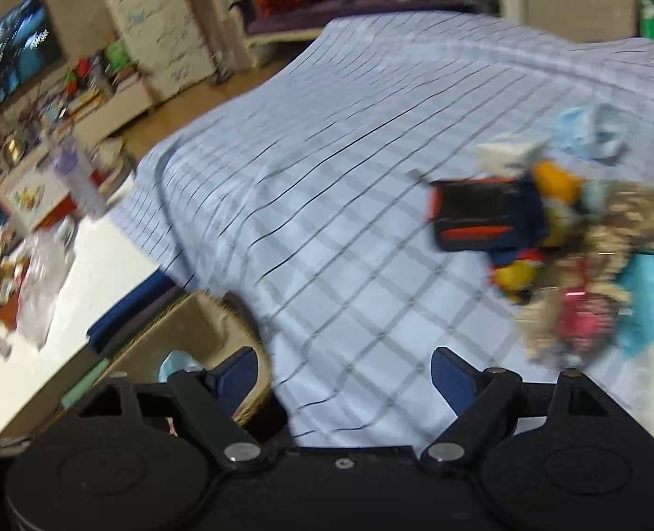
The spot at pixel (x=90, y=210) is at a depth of 68.4 cm.
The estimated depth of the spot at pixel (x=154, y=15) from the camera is 189.3 cm.
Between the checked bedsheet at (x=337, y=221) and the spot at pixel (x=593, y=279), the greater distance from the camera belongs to the checked bedsheet at (x=337, y=221).
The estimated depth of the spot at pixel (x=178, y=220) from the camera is 50.1 cm.
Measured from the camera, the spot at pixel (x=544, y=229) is 18.0 cm away.
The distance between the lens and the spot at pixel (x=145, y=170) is 67.1 cm.
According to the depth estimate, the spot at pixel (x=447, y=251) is 27.1 cm from the camera.
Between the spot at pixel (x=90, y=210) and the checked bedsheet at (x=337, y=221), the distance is 68.1 cm.
